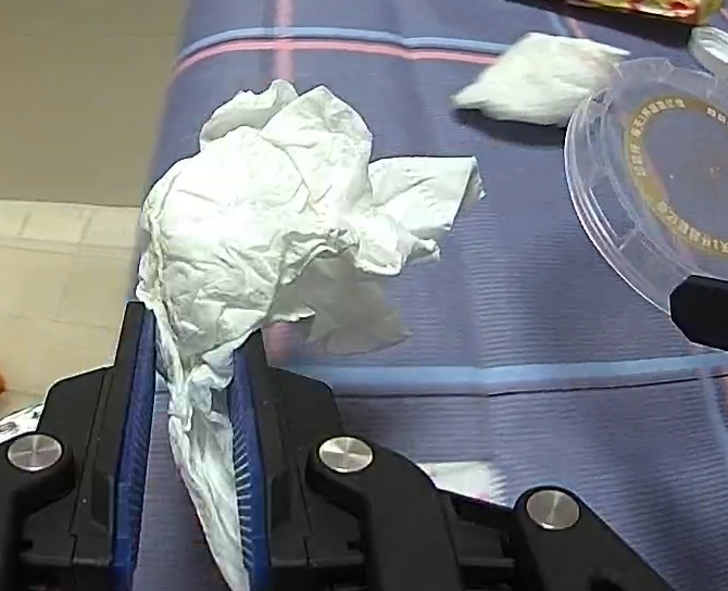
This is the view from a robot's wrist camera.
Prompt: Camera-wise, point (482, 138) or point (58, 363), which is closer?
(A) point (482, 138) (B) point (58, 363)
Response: (A) point (482, 138)

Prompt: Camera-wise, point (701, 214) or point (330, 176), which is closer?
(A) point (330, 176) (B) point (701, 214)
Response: (A) point (330, 176)

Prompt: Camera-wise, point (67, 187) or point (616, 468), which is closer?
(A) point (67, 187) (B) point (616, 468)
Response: (B) point (616, 468)

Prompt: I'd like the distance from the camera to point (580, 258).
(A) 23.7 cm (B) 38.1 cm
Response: (A) 23.7 cm

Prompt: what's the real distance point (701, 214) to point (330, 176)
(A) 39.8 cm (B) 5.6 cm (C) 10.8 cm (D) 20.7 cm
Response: (C) 10.8 cm

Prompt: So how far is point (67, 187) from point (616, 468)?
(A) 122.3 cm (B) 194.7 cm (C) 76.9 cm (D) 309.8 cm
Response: (A) 122.3 cm

